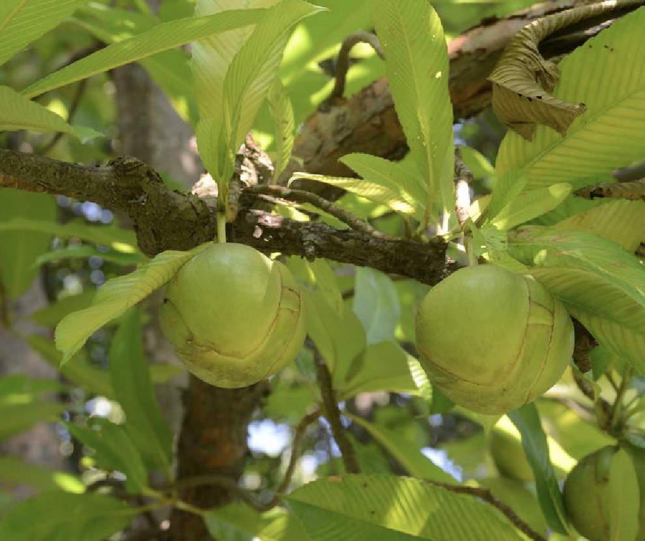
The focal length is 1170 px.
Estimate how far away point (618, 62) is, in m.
0.84
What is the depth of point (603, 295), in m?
0.80
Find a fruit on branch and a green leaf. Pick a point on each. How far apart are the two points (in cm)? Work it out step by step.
Fruit on branch: pixel (493, 339), depth ~ 75.3 cm
Green leaf: pixel (144, 46), depth ~ 80.8 cm
Difference in the image plane ~ 30.5 cm
Depth difference = 80.8 - 75.3 = 5.5 cm
Distance = sqrt(difference in the image plane**2 + depth difference**2) = sqrt(30.5**2 + 5.5**2) = 31.0 cm
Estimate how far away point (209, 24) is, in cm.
79.6
